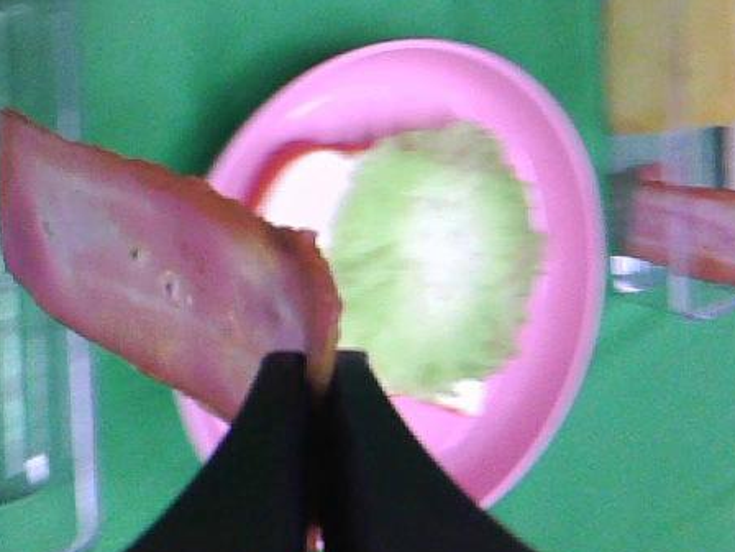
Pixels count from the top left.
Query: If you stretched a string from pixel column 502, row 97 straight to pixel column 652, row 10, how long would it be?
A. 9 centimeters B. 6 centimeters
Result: A. 9 centimeters
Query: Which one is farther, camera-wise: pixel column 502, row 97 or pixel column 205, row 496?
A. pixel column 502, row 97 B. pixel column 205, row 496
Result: A. pixel column 502, row 97
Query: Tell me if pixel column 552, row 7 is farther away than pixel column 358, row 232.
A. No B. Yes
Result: B. Yes
